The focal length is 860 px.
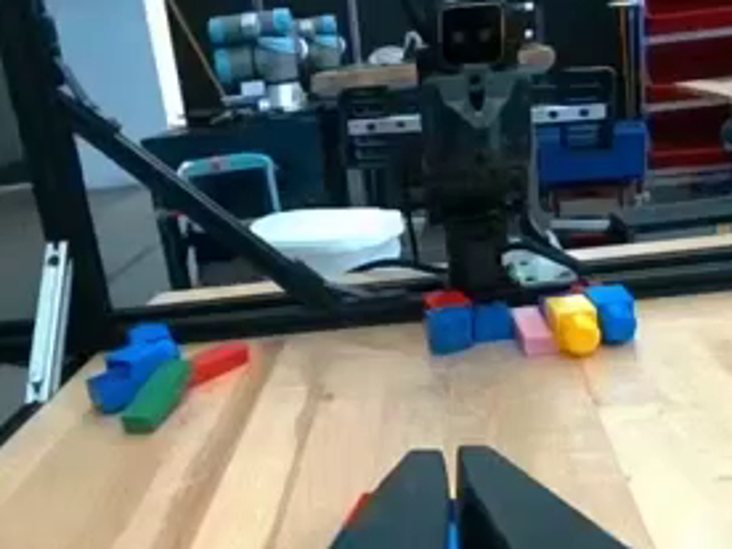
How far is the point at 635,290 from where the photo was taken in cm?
75.2

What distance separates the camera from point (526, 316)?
69.7cm

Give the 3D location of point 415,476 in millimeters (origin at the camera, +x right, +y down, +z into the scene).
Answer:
(6, 23, 96)

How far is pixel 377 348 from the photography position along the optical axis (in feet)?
2.298

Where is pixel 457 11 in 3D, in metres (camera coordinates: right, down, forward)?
(0.061, -0.174, 0.586)

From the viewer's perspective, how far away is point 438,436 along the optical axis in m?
0.537

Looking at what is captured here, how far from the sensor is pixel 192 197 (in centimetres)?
77.9

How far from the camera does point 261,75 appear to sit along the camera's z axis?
11.120 ft

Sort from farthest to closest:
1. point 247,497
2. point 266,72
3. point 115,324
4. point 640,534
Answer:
1. point 266,72
2. point 115,324
3. point 247,497
4. point 640,534

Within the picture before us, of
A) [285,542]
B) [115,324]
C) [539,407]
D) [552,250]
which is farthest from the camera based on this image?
[115,324]

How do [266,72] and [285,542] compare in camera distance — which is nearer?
[285,542]

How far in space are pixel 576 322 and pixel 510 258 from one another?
18.5 cm

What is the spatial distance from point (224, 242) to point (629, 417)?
0.404 meters

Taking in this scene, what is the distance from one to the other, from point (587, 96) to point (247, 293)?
0.403 metres

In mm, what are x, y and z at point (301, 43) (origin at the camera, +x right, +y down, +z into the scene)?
(-255, -899, 3438)

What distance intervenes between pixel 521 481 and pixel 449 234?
65.1 cm

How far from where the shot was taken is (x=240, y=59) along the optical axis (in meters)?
3.408

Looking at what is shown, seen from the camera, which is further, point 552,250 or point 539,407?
point 552,250

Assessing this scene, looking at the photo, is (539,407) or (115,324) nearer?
(539,407)

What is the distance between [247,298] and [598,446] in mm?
437

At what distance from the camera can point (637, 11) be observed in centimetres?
451.3

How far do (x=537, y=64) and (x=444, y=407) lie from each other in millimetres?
245

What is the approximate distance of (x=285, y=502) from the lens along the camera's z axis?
1.570 feet
